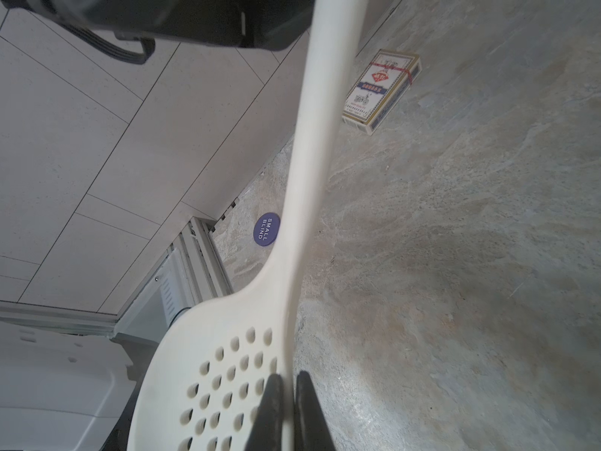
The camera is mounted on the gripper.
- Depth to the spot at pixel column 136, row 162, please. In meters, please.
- About 0.400 m from the camera.
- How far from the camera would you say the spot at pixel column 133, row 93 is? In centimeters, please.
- I'd say 35.0 cm.
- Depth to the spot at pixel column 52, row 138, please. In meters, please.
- Roughly 0.332 m from the viewpoint.
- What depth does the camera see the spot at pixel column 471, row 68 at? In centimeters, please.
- About 28.6 cm from the camera.
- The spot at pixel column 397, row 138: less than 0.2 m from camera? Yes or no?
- no
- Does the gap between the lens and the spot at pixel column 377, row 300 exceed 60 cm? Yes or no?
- no
